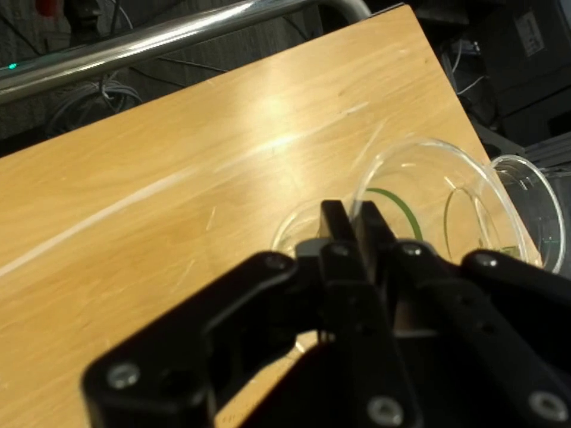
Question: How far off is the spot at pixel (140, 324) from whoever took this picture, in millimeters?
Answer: 277 millimeters

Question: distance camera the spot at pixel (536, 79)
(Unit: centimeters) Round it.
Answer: 165 centimeters

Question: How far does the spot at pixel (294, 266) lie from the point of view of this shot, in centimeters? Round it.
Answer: 12 centimeters

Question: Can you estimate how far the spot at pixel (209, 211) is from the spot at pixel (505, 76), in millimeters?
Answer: 1806 millimeters

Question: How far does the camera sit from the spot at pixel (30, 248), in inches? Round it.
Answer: 10 inches

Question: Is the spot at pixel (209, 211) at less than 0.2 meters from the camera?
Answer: Nope

